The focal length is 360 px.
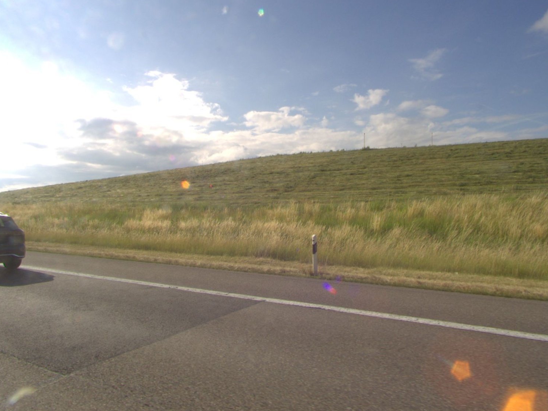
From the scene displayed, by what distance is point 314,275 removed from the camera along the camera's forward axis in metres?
9.68

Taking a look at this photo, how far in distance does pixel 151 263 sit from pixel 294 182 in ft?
109

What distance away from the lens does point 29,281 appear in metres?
8.02

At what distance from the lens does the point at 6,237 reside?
929cm

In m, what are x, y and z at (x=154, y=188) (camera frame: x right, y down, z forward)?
(-18.42, -2.57, 54.96)

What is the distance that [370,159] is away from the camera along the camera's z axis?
61658 mm

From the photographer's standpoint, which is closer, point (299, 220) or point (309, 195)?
point (299, 220)

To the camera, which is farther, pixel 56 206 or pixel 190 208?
pixel 56 206

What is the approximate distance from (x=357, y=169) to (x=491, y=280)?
140ft

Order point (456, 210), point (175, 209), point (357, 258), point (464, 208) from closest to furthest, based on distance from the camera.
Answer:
point (357, 258) → point (464, 208) → point (456, 210) → point (175, 209)

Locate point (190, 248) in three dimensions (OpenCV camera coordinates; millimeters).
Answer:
(-3673, 1817, 15621)

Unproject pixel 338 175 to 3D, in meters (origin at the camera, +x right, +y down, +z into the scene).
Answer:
(8.28, -3.77, 47.47)

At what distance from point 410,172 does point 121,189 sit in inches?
1776

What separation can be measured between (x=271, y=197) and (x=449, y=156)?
3022cm

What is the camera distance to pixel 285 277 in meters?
9.27

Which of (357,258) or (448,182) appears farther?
(448,182)

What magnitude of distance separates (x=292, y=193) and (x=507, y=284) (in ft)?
92.7

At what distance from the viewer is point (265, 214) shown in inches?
930

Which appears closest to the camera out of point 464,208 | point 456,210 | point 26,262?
point 26,262

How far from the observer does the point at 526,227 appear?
1692 cm

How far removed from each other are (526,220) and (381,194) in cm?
1393

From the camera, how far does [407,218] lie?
62.7 ft

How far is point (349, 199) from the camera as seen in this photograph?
30431 mm
